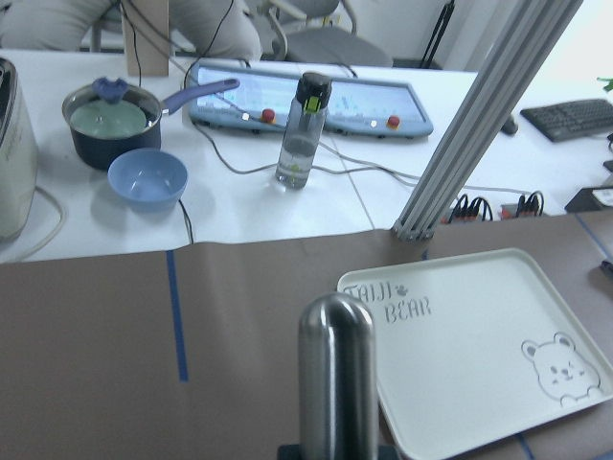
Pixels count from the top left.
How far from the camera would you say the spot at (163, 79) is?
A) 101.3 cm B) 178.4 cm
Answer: A
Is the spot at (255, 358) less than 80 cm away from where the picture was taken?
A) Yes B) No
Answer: A
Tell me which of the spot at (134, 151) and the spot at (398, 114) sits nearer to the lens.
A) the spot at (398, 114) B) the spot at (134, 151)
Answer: B
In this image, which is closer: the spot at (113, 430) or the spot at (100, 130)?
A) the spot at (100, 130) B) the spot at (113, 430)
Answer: B
